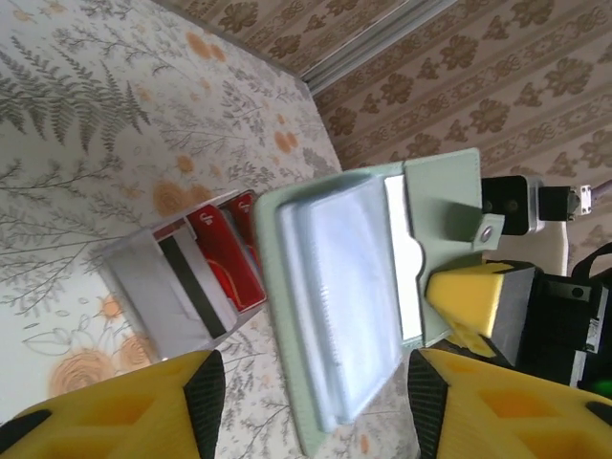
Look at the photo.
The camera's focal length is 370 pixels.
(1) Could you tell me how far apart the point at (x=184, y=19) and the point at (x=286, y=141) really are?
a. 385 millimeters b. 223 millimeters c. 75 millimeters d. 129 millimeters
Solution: b. 223 millimeters
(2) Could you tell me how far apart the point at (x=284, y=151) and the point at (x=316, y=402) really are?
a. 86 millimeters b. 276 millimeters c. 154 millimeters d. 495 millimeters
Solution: d. 495 millimeters
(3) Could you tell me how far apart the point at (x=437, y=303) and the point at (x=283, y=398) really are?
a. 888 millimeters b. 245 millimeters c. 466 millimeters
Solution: b. 245 millimeters
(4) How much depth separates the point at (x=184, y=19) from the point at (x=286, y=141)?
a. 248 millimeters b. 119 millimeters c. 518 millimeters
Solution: b. 119 millimeters
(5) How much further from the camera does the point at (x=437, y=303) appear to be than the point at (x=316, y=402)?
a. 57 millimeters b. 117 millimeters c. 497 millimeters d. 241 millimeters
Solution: a. 57 millimeters
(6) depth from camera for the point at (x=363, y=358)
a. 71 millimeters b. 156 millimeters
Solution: b. 156 millimeters
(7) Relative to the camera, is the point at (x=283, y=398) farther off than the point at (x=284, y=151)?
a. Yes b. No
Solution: b. No
